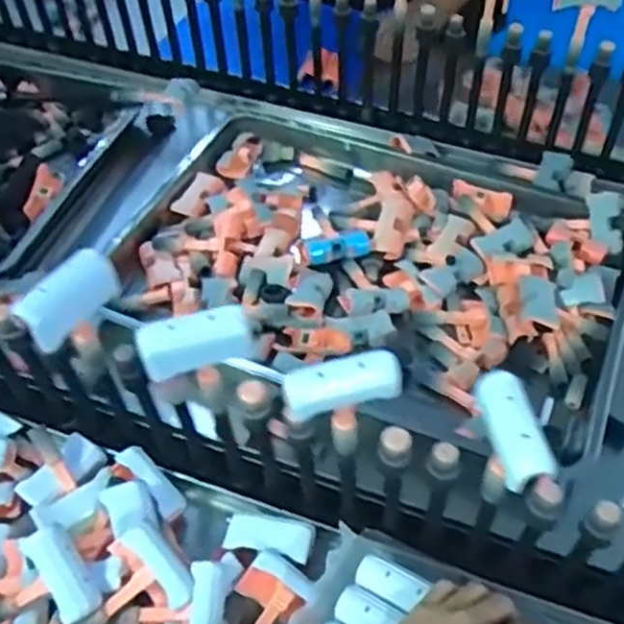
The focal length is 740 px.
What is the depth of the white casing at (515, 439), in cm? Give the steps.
Endpoints: (491, 370), (532, 479)
True span ~ 7.5 cm
Span in the image = sqrt((532 - 491)**2 + (479 - 370)**2) = 116 px
Depth = focal length * true span / span in the image = 740 * 7.5 / 116 = 47.8 cm
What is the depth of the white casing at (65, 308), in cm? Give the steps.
Endpoints: (29, 332), (113, 266)
True span ~ 8.2 cm
Span in the image = sqrt((113 - 29)**2 + (332 - 266)**2) = 107 px
Depth = focal length * true span / span in the image = 740 * 8.2 / 107 = 56.7 cm
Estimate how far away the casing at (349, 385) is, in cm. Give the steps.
Endpoints: (284, 399), (401, 368)
True span ~ 8.3 cm
Span in the image = sqrt((401 - 284)**2 + (399 - 368)**2) = 121 px
Depth = focal length * true span / span in the image = 740 * 8.3 / 121 = 50.8 cm
